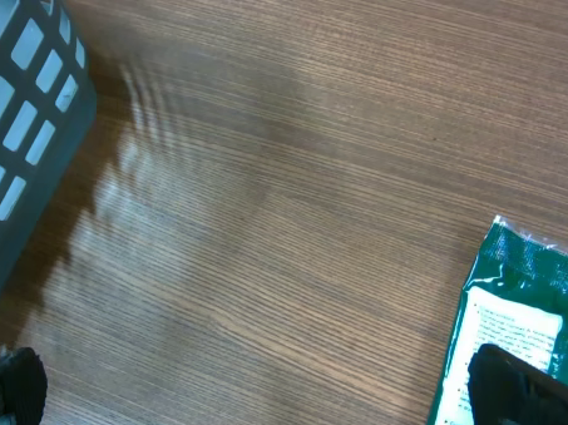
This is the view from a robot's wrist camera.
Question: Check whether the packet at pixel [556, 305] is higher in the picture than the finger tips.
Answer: Yes.

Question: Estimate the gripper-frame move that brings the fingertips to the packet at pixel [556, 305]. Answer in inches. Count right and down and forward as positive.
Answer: 6.8, 2.8, 4.7

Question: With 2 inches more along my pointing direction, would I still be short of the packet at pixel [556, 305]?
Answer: Yes.

